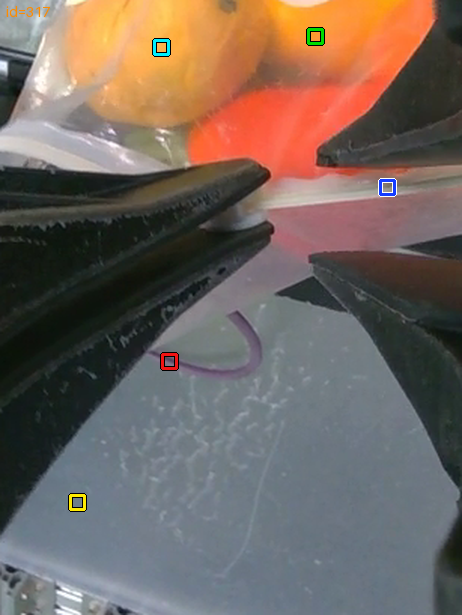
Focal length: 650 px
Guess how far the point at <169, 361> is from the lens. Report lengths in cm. 49.7 centimetres
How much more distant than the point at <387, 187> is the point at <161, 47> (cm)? 4.0 centimetres
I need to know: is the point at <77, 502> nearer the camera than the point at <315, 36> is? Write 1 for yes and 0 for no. 0
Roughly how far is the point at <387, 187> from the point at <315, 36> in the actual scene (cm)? 7.1 centimetres
